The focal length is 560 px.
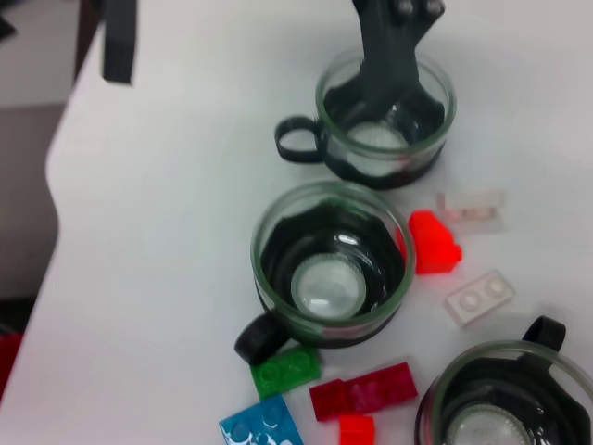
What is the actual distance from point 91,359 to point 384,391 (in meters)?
0.14

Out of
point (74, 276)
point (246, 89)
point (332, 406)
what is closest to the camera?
point (332, 406)

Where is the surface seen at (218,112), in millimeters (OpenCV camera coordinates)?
(-53, -72, 355)

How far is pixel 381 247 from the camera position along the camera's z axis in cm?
28.4

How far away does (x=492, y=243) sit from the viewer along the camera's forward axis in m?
0.31

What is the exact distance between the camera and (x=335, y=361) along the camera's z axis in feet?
0.91

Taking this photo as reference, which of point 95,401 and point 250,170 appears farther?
point 250,170

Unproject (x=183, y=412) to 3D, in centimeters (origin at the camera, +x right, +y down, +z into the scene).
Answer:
(-5.5, 8.7, 26.5)

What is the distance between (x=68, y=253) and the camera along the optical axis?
30.7 cm

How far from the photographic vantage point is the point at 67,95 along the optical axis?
0.62 meters

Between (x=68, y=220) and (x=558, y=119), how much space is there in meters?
0.30

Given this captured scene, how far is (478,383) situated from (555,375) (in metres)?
0.04

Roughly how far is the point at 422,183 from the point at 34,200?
60.0 centimetres

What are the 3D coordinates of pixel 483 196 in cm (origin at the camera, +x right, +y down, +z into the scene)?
(10.3, -1.7, 32.1)

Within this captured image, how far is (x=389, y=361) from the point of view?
27.8cm

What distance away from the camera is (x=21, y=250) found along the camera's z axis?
2.792ft

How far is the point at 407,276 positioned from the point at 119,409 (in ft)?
0.49

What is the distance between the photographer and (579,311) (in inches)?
11.45

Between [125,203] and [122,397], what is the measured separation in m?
0.11

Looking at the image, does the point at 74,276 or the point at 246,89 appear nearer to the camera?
the point at 74,276

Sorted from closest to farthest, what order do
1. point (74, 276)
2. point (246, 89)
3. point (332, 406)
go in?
1. point (332, 406)
2. point (74, 276)
3. point (246, 89)

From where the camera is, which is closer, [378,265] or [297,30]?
[378,265]

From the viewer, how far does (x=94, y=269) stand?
302mm
